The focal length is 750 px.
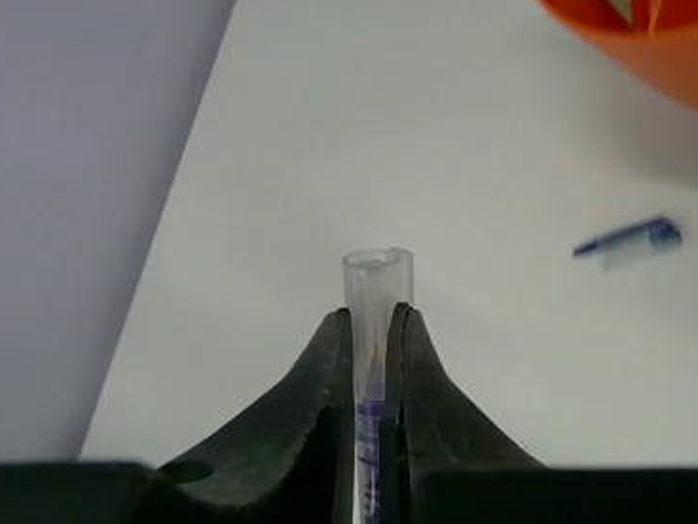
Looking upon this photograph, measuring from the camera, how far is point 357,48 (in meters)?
0.512

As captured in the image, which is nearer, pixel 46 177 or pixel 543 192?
pixel 543 192

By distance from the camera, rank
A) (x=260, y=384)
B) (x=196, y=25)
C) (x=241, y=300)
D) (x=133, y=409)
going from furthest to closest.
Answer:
(x=196, y=25), (x=133, y=409), (x=241, y=300), (x=260, y=384)

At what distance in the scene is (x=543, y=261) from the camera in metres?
0.342

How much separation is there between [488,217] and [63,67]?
0.434 m

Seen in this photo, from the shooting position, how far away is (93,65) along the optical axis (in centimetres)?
65.6

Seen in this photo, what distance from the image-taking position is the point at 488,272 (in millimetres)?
367

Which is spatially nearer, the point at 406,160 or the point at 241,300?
the point at 406,160

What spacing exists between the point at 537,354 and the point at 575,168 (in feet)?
0.289

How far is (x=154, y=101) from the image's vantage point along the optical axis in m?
0.693

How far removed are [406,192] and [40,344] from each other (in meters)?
0.413

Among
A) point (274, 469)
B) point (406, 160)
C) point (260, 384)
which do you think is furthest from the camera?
point (260, 384)

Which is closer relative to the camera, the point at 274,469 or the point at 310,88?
the point at 274,469

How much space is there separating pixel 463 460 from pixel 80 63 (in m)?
0.650

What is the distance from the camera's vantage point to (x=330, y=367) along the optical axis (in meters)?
0.111

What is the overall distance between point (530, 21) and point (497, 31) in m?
0.023

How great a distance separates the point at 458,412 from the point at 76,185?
25.06 inches

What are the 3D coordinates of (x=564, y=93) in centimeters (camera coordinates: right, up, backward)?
(10.6, 8.2, -35.9)

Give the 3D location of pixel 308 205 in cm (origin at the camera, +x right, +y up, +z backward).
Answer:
(-2.7, 3.8, -50.7)

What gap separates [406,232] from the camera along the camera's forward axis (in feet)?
1.384

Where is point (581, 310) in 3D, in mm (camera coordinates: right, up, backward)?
(101, -21, -320)

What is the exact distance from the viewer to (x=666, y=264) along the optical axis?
0.294m

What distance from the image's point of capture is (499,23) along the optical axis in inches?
16.04
